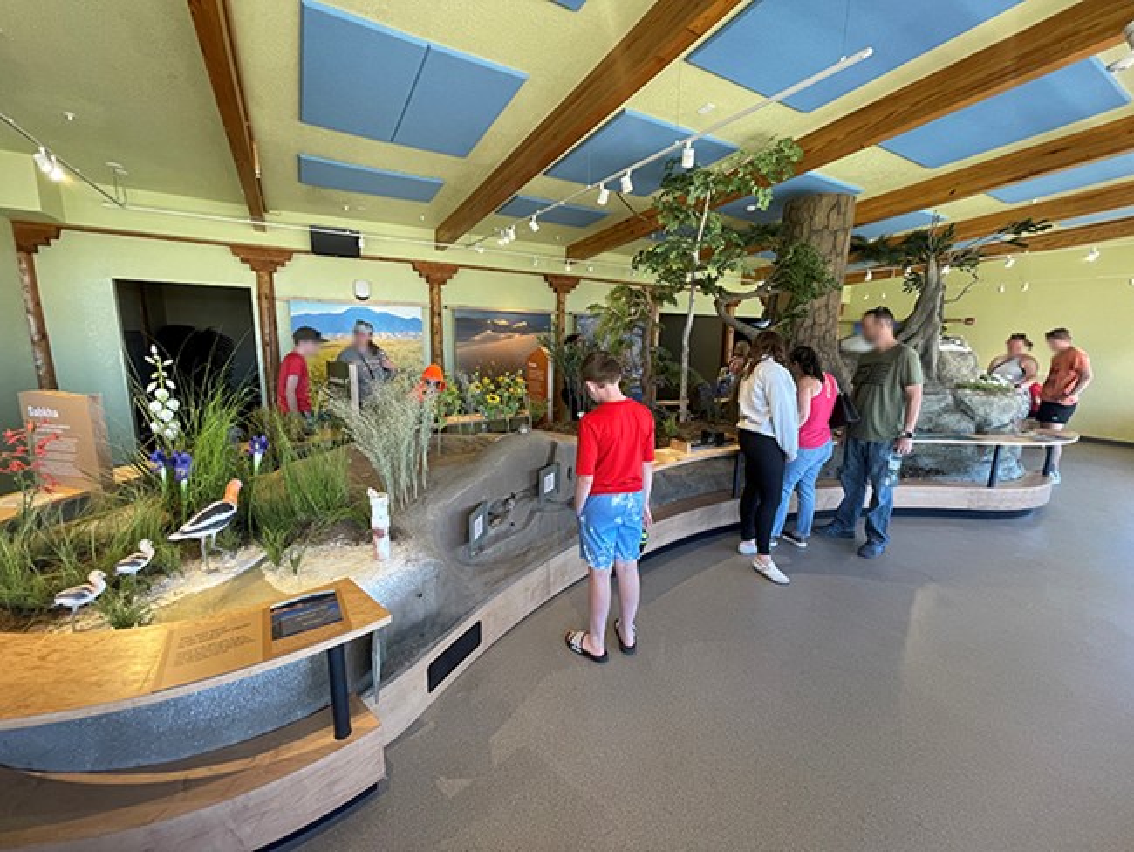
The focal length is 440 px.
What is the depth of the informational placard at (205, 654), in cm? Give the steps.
Opposite edges: (159, 661), (269, 631)
True size: about 28.9 cm
Size in pixels = sqrt((269 - 159)^2 + (661 - 631)^2) = 114 px
Distance from the camera = focal length * true size / size in pixels = 440 * 28.9 / 114 = 111.5 cm
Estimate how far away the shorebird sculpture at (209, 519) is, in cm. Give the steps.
Opposite edges: (236, 478), (187, 541)
True size: about 27.0 cm
Size in pixels = sqrt((236 - 187)^2 + (541 - 478)^2) = 80 px
Distance from the camera = focal length * true size / size in pixels = 440 * 27.0 / 80 = 148.5 cm
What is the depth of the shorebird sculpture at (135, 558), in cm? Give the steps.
Opposite edges: (116, 576), (152, 541)
True size: about 15.5 cm
Size in pixels = sqrt((152 - 116)^2 + (576 - 541)^2) = 50 px
Distance from the camera = focal length * true size / size in pixels = 440 * 15.5 / 50 = 136.4 cm
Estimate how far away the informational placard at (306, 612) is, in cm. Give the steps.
Opposite edges: (270, 623), (340, 603)
True size: about 21.1 cm
Size in pixels = sqrt((340 - 270)^2 + (623 - 603)^2) = 73 px
Distance from the camera = focal length * true size / size in pixels = 440 * 21.1 / 73 = 127.2 cm
